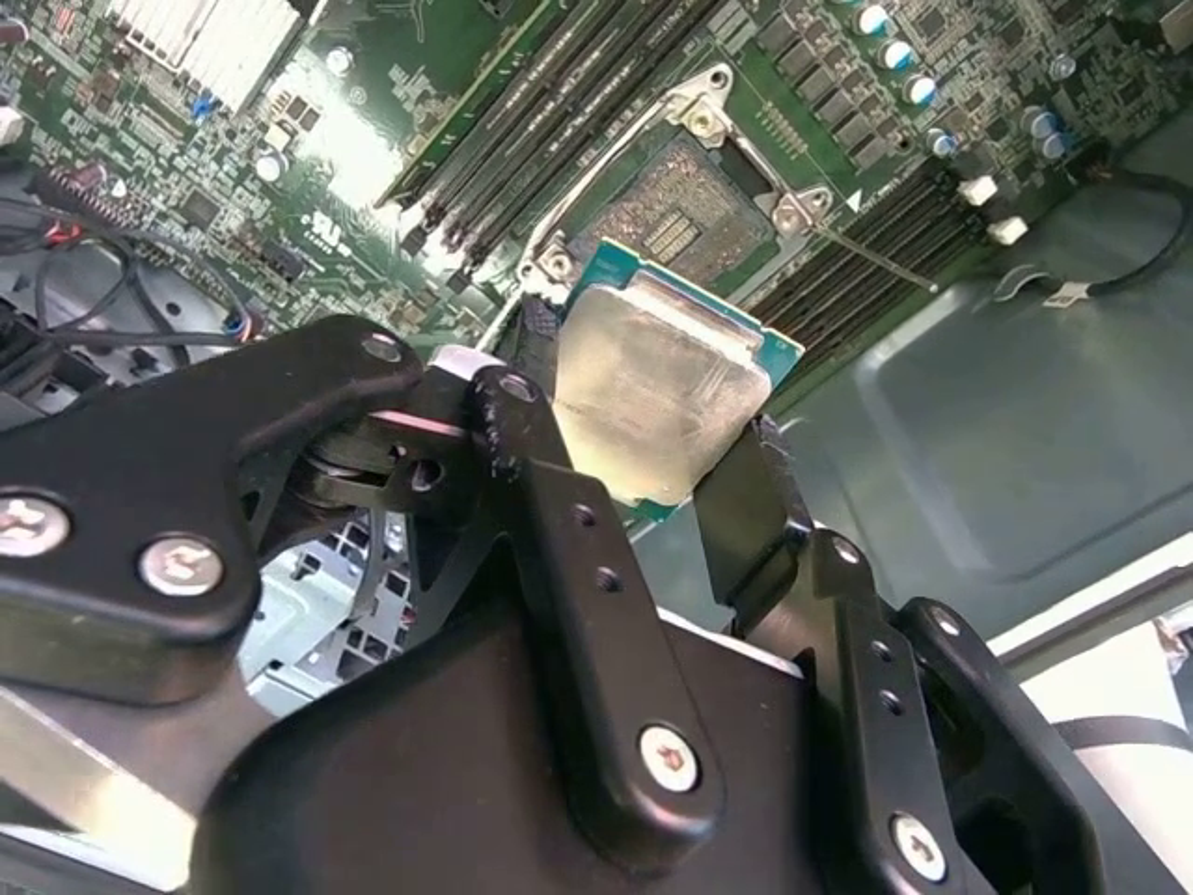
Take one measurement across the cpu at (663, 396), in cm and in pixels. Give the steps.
True size: about 4.1 cm
Endpoints: (557, 336), (735, 438)
Apparent size = sqrt((735 - 557)^2 + (438 - 336)^2) = 205 px
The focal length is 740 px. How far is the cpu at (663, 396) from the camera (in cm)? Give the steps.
Depth = focal length * true size / apparent size = 740 * 4.1 / 205 = 14.8 cm
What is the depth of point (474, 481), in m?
0.107
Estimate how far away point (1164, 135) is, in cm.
24.5
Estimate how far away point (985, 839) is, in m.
0.091
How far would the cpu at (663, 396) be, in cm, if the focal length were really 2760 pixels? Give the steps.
Depth = focal length * true size / apparent size = 2760 * 4.1 / 205 = 55.2 cm
